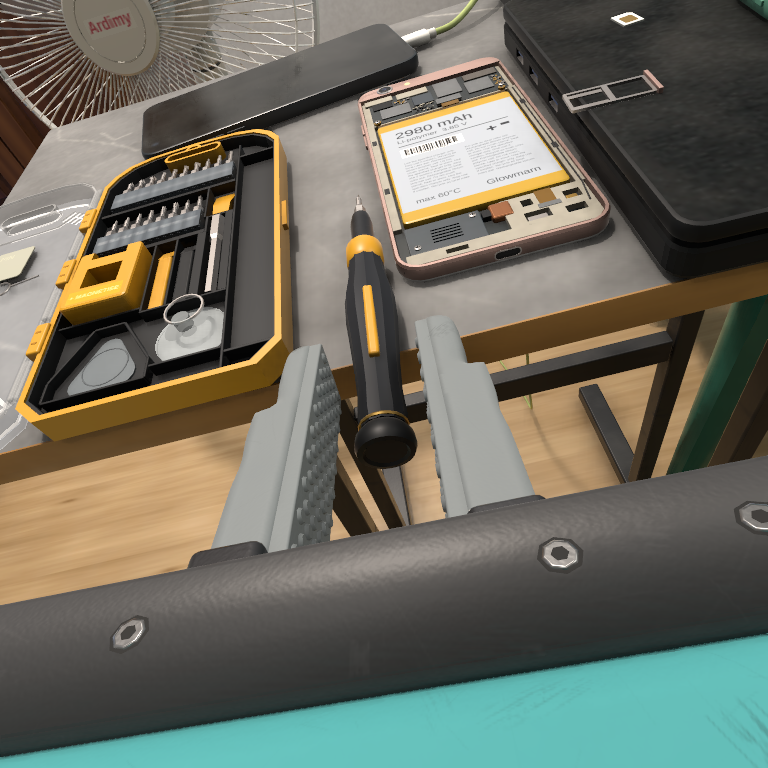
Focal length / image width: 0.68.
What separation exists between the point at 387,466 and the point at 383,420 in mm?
15

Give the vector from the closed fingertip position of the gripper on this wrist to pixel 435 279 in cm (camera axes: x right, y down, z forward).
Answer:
(2.0, -3.0, 3.5)

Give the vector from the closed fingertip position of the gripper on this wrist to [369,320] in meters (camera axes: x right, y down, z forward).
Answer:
(-0.002, -0.012, 0.004)

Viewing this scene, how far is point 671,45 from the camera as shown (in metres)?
0.211

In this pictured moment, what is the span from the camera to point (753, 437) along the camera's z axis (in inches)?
16.89

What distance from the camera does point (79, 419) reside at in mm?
170

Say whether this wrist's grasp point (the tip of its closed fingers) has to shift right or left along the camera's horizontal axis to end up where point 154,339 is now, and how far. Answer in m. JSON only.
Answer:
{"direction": "left", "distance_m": 0.080}

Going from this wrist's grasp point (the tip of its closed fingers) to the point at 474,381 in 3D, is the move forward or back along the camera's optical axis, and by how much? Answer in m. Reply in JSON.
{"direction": "back", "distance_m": 0.040}

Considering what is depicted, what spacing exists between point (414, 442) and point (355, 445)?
15mm

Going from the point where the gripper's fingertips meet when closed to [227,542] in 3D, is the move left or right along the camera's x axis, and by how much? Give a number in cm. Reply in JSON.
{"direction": "left", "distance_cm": 2.4}

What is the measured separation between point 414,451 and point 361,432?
1.5 centimetres

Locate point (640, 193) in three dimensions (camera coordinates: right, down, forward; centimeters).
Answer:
(8.0, -5.9, 16.6)

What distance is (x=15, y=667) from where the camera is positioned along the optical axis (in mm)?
63

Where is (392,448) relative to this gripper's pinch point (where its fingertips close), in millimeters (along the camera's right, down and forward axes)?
(4, 23, -17)

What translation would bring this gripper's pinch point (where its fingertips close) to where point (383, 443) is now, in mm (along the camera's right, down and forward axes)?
(2, 21, -19)

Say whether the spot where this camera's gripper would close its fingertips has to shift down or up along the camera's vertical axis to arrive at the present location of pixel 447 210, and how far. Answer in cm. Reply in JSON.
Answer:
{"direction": "up", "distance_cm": 5.9}

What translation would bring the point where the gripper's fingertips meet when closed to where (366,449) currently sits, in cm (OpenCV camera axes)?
(-0.2, 2.3, -1.7)

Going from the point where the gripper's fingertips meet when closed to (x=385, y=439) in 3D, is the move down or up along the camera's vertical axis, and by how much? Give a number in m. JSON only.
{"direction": "down", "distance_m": 0.020}

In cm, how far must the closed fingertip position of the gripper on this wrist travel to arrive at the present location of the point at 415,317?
3.2

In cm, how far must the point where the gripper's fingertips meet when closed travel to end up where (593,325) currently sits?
7.3
